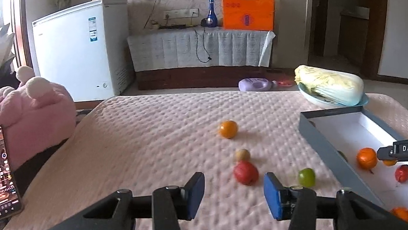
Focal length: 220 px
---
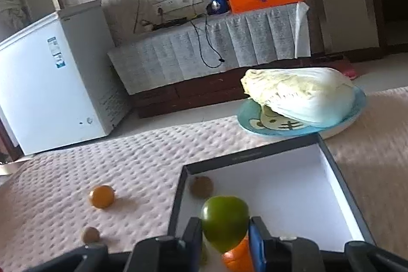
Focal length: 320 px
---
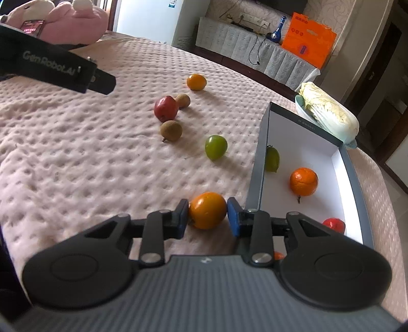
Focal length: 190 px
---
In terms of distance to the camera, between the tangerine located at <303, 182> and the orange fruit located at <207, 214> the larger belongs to the tangerine.
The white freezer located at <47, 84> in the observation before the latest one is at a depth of 177.6 centimetres.
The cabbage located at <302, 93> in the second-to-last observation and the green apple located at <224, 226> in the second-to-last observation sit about 32.7 centimetres from each other.
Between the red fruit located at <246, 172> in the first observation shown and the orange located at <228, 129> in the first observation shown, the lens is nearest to the red fruit.
